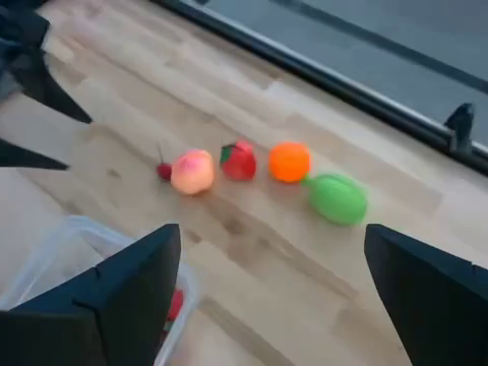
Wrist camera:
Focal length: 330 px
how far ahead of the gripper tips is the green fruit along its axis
9.7 inches
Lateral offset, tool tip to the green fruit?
3.4 inches right
